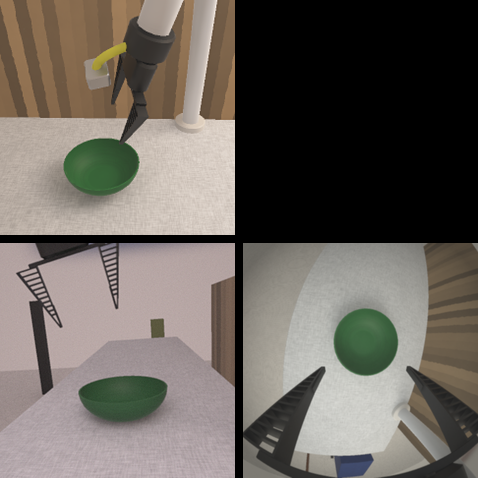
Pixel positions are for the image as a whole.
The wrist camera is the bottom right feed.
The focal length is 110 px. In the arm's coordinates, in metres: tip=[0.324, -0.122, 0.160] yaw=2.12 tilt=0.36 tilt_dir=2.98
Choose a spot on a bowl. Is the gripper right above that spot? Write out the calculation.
Bowl: at (365, 341)
Going straight down, the gripper lands at: (346, 353)
Error right in the image ≈ 0.060 m
Error up in the image ≈ 0.033 m
Image right, in the arm's axes = (cos(yaw), sin(yaw)) = (cos(2.12), sin(2.12)) = (-0.522, 0.853)
Image up, in the arm's axes = (-sin(yaw), cos(yaw)) = (-0.853, -0.522)
Move = error right × image right + error up × image up = 0.060 × (-0.522, 0.853) + 0.033 × (-0.853, -0.522) = (-0.059, 0.034) m
Goal = tip + move = (0.324, -0.122) + (-0.059, 0.034) = (0.265, -0.088) m
Distance to move = √((-0.059)² + 0.034²) = 0.068 m
Lined up (within 0.02 m)? 0.068 ≥ 0.02, so no
